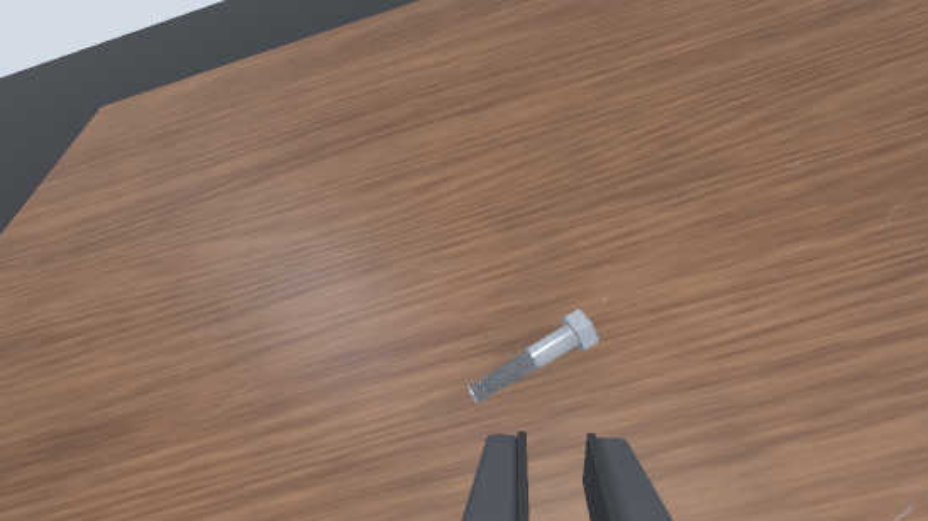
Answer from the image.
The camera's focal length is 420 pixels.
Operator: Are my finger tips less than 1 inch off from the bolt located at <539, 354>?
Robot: No
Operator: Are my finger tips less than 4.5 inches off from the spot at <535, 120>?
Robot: No
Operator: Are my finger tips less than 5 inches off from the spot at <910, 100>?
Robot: No
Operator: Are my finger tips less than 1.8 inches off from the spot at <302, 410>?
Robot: No
